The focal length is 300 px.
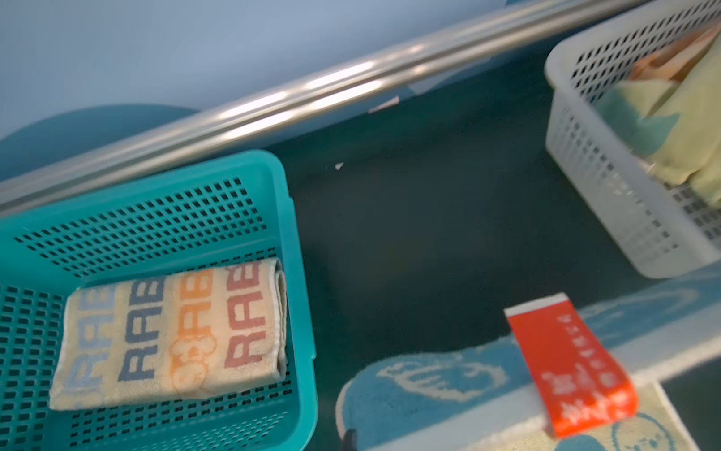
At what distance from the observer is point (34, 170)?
0.374m

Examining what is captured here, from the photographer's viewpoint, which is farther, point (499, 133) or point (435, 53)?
point (499, 133)

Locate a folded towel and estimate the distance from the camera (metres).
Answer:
(169, 335), 0.322 metres

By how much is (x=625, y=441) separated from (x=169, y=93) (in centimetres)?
57.4

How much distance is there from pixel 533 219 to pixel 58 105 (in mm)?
535

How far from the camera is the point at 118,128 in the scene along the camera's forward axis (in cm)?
37.0

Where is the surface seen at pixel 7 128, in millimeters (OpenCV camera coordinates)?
(-378, -96, 334)

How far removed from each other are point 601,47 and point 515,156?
0.120 m

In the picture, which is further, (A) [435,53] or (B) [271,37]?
(A) [435,53]

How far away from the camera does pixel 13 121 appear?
0.331m

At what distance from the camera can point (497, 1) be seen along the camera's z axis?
0.385 metres

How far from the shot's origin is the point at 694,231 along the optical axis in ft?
0.764

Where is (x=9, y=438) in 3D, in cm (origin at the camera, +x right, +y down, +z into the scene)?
(-34.9, 19.6, 27.5)

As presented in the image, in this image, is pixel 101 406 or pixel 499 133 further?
pixel 499 133

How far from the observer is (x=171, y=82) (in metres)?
0.350

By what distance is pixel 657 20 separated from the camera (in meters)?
0.327

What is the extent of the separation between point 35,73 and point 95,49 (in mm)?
62

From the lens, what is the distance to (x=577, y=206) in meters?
0.359
